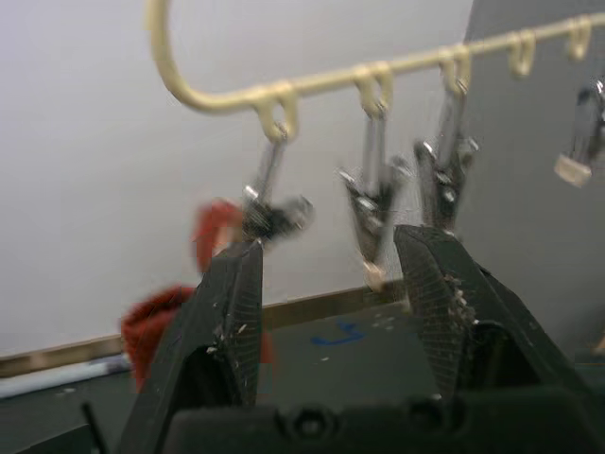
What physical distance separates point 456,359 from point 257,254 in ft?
0.17

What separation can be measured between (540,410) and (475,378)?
0.02 metres

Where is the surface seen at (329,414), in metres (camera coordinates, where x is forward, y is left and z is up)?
(0.055, -0.004, -0.028)

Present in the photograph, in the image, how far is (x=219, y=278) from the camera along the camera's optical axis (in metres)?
0.08

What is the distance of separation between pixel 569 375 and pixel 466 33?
38.81 inches

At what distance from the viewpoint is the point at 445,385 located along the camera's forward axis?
75 mm

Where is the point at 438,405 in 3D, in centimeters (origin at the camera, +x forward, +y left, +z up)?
(5.4, -2.0, -2.7)

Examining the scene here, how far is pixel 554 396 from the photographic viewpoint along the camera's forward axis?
0.172 ft

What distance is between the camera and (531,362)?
0.200ft

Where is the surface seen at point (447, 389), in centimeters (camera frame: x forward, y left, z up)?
(7.4, -2.8, -3.3)

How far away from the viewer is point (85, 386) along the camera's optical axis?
918mm

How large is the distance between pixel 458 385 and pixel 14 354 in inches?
47.05

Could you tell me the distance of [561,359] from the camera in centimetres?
6.1

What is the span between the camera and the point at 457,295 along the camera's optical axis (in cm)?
7.0

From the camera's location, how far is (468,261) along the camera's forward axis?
7.7 centimetres

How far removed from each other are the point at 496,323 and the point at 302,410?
1.45 inches

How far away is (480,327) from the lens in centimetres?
6.5
